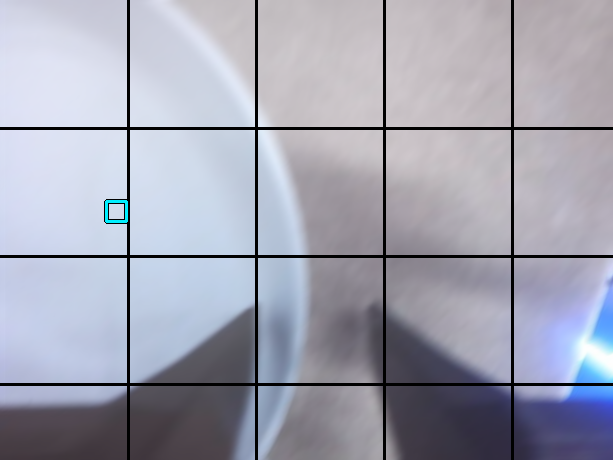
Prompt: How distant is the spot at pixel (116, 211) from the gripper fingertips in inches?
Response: 3 inches

